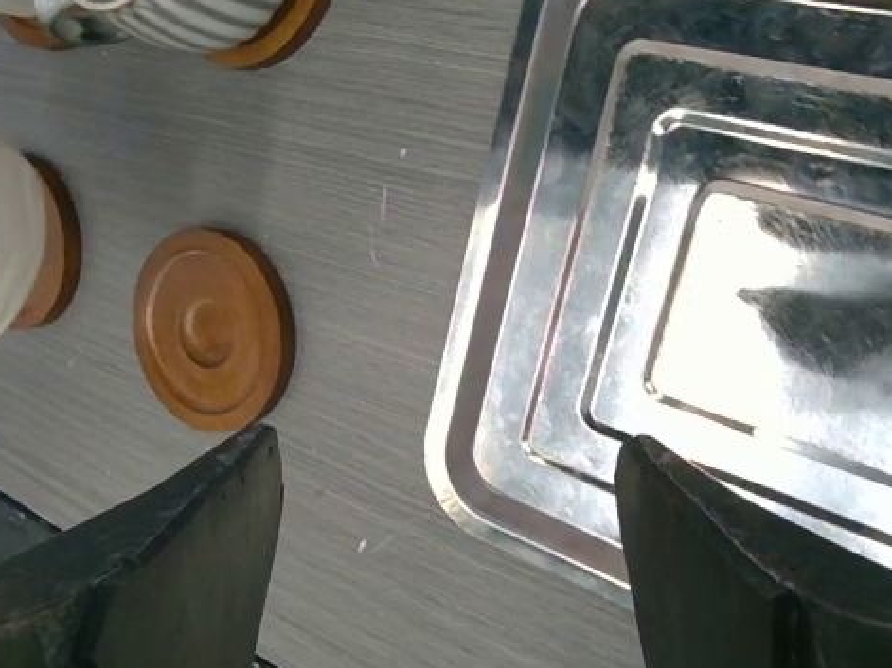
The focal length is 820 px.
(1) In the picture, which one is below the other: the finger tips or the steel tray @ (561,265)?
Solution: In the picture, the finger tips are below the steel tray @ (561,265).
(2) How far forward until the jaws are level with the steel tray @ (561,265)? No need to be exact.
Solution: Looks like 16 cm.
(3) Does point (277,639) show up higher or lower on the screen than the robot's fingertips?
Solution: Point (277,639) is lower in the 2D image.
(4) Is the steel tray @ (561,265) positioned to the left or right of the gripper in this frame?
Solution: Right for the steel tray @ (561,265).
